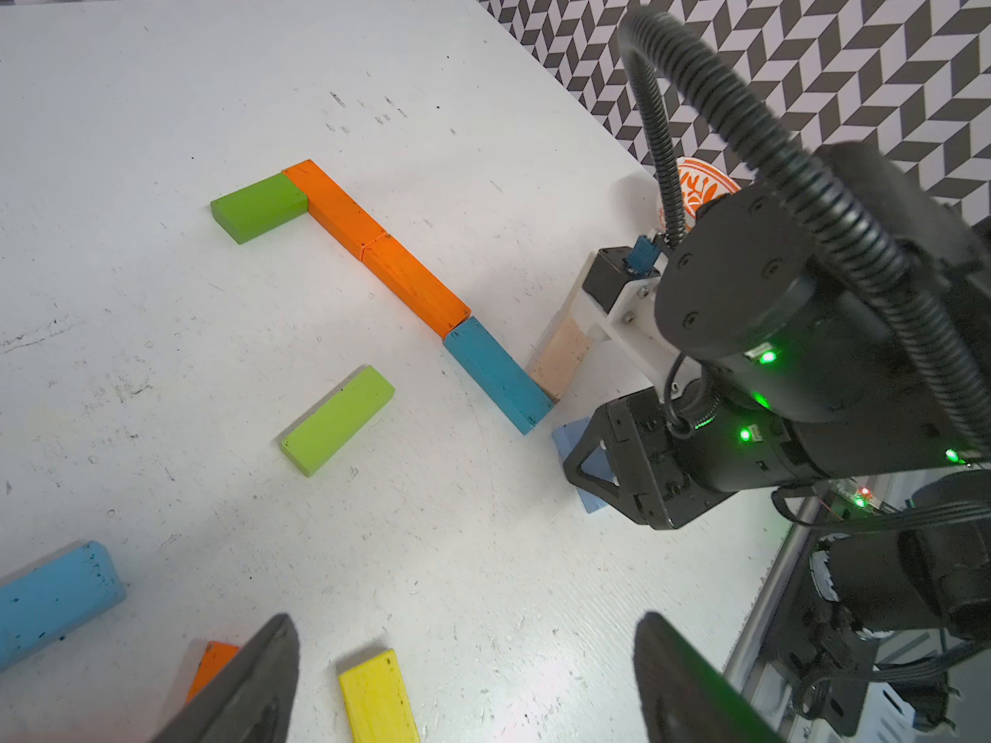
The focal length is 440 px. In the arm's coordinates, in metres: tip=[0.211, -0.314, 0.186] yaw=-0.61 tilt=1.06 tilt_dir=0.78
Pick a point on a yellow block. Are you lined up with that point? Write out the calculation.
Yellow block: at (375, 694)
Spot straight below the gripper: (350, 652)
Offset right in the picture ≈ 0.012 m
Offset up in the picture ≈ -0.017 m
Picture right, in the arm's axes = (cos(yaw), sin(yaw)) = (cos(-0.61), sin(-0.61)) = (0.820, -0.573)
Picture up, in the arm's axes = (-sin(yaw), cos(yaw)) = (0.573, 0.820)
Move = offset right * picture right + offset up * picture up = 0.012 * (0.820, -0.573) + (-0.017) * (0.573, 0.820) = (0.000, -0.021) m
Goal = tip + move = (0.211, -0.314) + (0.000, -0.021) = (0.211, -0.335) m
Length of the move = sqrt(0.000^2 + (-0.021)^2) = 0.021 m
Lined up (within 0.02 m)? 0.021 >= 0.02, so no
